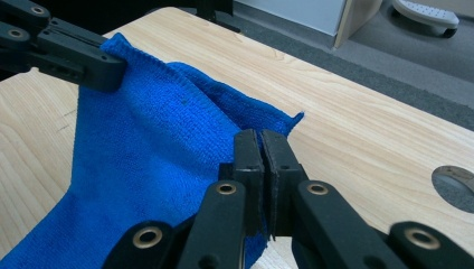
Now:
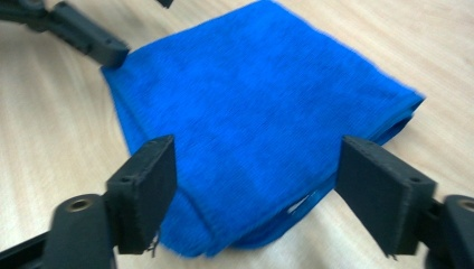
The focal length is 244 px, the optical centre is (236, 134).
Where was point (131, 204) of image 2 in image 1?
on the gripper
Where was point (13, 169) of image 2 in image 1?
out of view
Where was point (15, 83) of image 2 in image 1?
out of view
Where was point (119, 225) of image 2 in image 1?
on the gripper
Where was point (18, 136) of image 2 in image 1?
out of view
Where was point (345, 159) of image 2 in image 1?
on the gripper
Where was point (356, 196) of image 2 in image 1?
on the gripper
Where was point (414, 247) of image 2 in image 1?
on the gripper
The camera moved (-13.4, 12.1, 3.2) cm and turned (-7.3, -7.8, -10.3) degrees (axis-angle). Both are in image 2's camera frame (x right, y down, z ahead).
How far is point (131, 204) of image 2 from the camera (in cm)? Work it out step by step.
Same point in image 1: it moves with the camera, so can't triangulate
Depth ≈ 6.2 cm
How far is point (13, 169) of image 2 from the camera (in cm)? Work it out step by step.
Same point in image 1: out of view, so can't triangulate
Depth ≈ 15.3 cm
